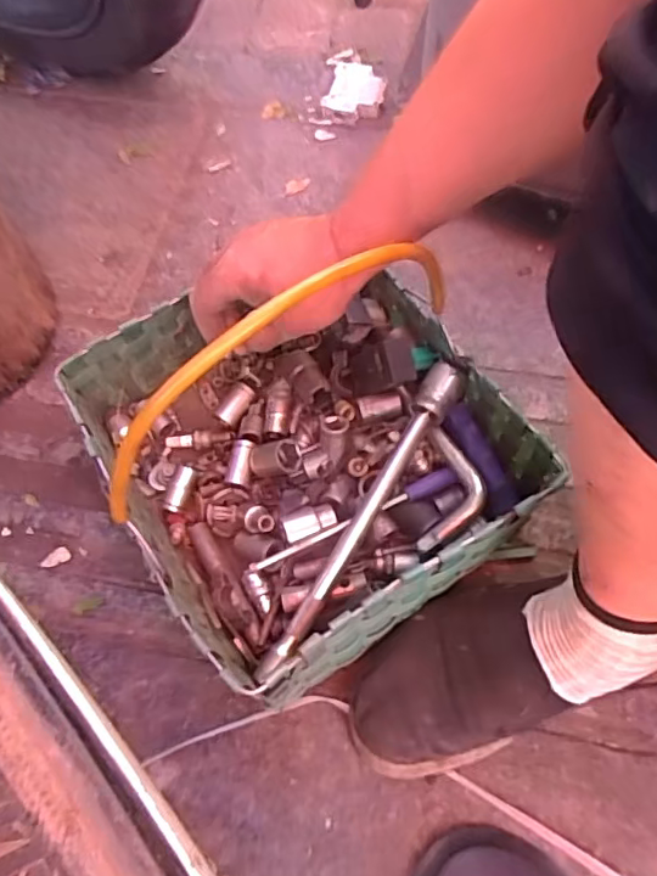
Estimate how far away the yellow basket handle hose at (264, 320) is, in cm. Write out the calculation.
Edges: (109, 480), (436, 261)
Real size ~ 24.9 cm
Size in the image = sqrt((436 - 109)**2 + (480 - 261)**2) = 394 px
Focal length ~ 680 px
Distance from the camera = focal length * real size / size in the image = 680 * 24.9 / 394 = 43.0 cm
